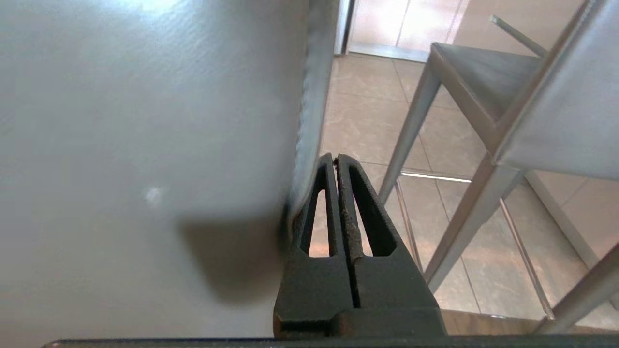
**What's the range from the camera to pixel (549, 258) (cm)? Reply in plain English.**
Around 103.6 centimetres.

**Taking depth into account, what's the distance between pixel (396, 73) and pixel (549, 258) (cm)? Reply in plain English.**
I'd say 142.5 centimetres.

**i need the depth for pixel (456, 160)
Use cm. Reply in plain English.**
It's about 140.3 centimetres away.

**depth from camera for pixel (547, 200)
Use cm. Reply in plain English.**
117.6 centimetres, roughly.

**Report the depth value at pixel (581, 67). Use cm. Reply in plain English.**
Maybe 36.0 centimetres.

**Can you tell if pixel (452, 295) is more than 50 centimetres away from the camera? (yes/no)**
yes

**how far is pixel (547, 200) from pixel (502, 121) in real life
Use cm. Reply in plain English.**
95.8 centimetres or so.

